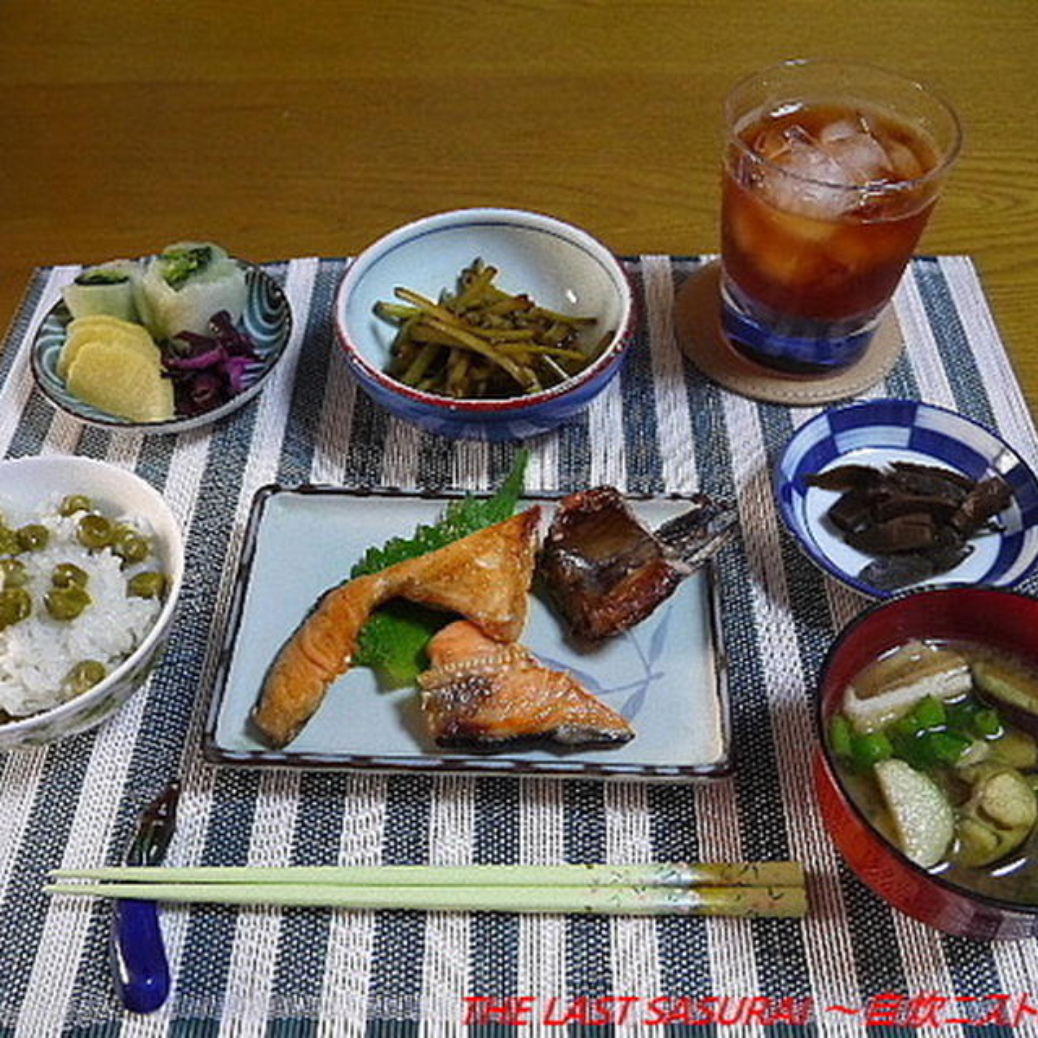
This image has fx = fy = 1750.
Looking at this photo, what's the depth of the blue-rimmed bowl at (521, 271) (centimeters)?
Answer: 69.8 cm
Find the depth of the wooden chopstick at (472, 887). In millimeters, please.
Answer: 530 mm
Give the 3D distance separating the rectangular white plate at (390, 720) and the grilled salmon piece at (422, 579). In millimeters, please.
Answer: 48 mm
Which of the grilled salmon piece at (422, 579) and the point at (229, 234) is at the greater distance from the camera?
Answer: The point at (229, 234)
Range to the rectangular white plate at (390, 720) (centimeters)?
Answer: 56.4 cm
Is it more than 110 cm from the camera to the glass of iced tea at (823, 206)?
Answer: No
